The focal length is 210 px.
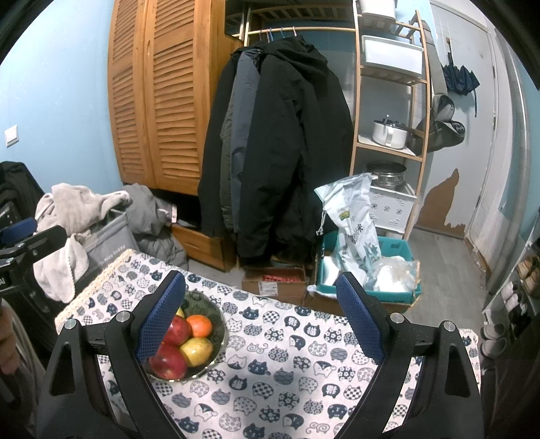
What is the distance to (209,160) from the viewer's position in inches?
27.24

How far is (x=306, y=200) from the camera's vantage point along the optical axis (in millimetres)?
650

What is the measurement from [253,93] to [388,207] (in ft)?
2.07

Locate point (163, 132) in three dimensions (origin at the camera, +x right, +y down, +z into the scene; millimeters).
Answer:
(-428, -376, 790)

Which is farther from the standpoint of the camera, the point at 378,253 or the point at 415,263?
the point at 378,253

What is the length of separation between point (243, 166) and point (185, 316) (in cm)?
45.6

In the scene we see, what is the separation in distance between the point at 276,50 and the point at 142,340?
0.72 meters

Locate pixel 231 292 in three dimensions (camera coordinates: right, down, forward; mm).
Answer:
(-77, 190, 511)

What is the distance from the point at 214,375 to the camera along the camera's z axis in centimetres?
33.0

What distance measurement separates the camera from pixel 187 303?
19.21 inches

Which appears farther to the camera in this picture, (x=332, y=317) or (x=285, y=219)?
(x=285, y=219)

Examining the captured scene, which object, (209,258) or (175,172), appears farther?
(209,258)

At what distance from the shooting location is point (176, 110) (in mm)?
709

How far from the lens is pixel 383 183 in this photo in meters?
0.76

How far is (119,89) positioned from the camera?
29.96 inches

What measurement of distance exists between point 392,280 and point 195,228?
36.15 inches

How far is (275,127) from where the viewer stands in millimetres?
559
